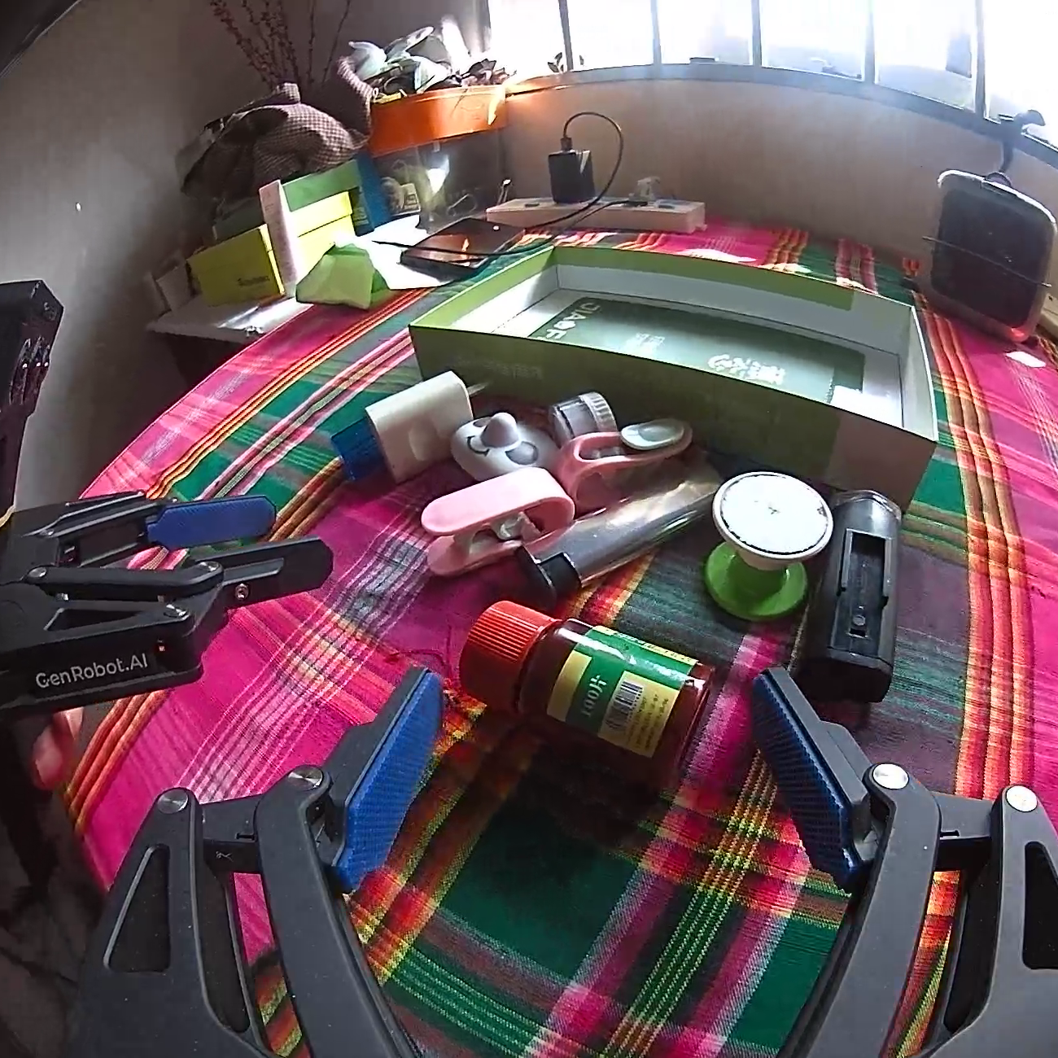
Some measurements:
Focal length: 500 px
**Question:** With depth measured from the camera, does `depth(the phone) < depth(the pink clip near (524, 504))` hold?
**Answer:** no

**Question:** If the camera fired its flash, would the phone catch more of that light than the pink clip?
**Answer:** no

